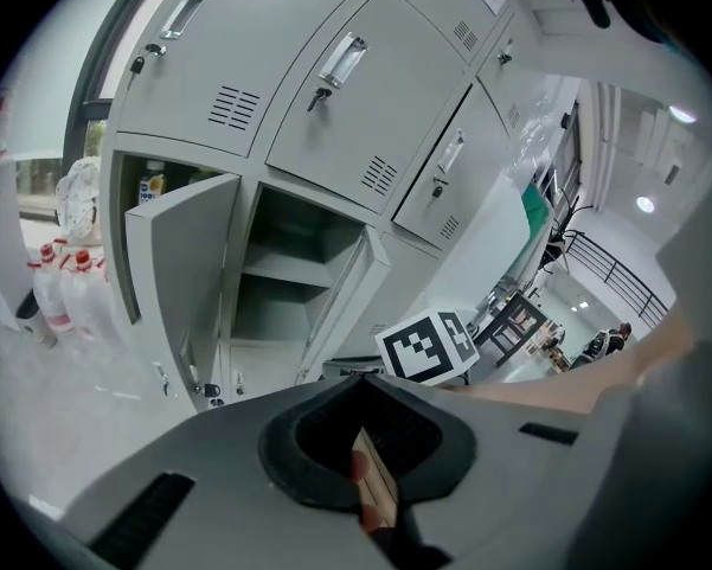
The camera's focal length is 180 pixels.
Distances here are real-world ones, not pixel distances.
Q: Now find how far pixel (273, 358) is from pixel (475, 204). A rough figure will do.
A: approximately 838 millimeters
Q: Am I right that pixel (415, 376) is closer to the camera than pixel (351, 165), or not? (Y/N)
A: Y
Q: Estimate the distance between the camera and pixel (410, 303). A rough figure will do.
A: approximately 665 millimeters
Q: What's the distance to pixel (510, 351) from the camera position? A rough figure will do.
A: approximately 1481 millimeters
